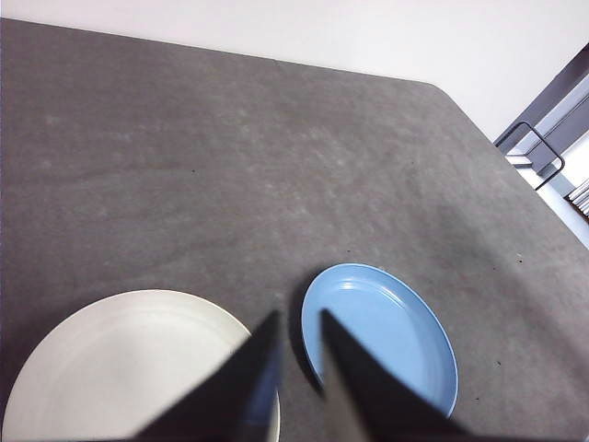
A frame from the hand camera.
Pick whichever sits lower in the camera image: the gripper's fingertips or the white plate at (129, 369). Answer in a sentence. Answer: In the camera image, the white plate at (129, 369) appears lower than the gripper's fingertips.
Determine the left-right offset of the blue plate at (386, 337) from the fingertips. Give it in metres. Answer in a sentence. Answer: The left/right gap between the gripper fingers and the blue plate at (386, 337) measures 0.099 m right.
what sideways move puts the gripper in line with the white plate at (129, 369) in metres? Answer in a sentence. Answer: The lateral move that lines the hand up with the white plate at (129, 369) is 0.146 m left.
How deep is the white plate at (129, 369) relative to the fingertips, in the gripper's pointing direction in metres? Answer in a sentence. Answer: In the pointing direction, the distance still to close between the jaws and the white plate at (129, 369) is 0.182 m.
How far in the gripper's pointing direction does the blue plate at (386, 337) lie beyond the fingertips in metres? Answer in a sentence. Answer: Looking down the gripper's axis, the fingertips are behind the blue plate at (386, 337) by 0.311 m.
